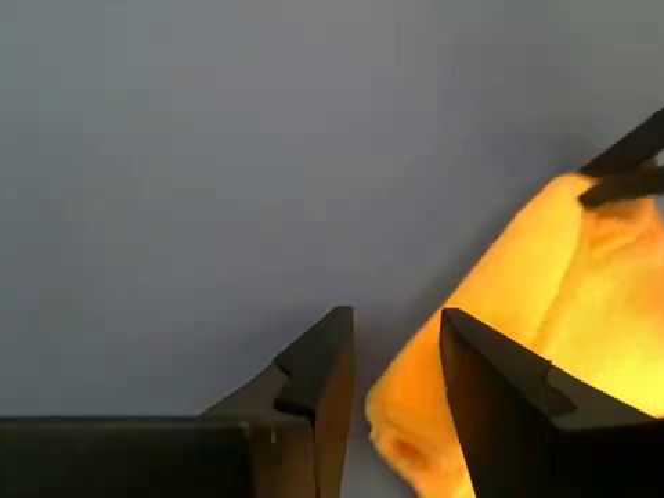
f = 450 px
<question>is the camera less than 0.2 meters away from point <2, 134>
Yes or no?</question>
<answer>Yes.</answer>
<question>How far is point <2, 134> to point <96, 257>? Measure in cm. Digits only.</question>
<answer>2.9</answer>
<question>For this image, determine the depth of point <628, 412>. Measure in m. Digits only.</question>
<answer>0.058</answer>
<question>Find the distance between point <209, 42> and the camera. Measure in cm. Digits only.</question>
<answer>11.3</answer>
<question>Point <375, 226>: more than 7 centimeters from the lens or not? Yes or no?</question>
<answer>Yes.</answer>
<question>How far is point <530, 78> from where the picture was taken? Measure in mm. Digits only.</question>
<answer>175</answer>
